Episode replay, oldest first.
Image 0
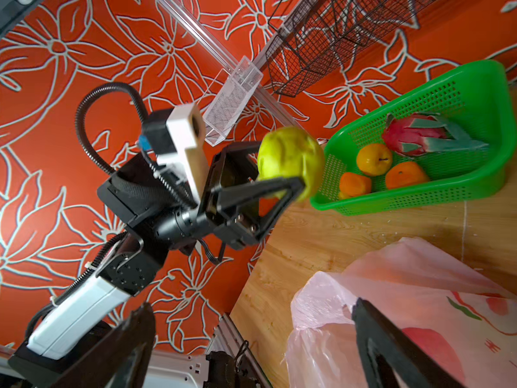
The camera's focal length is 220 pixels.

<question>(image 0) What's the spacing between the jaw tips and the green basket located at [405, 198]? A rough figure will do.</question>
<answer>0.43 m</answer>
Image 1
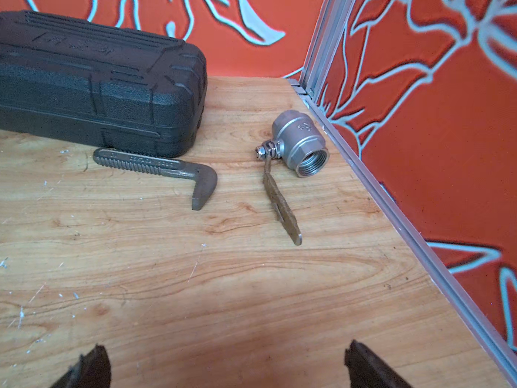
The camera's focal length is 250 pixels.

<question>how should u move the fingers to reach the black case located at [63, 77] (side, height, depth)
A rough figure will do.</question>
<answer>left 0.14 m, up 0.09 m, forward 0.18 m</answer>
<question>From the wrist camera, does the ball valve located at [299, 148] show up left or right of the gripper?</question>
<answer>right</answer>
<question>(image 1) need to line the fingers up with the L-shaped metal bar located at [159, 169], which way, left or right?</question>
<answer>left</answer>
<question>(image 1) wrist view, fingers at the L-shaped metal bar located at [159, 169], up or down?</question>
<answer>up</answer>
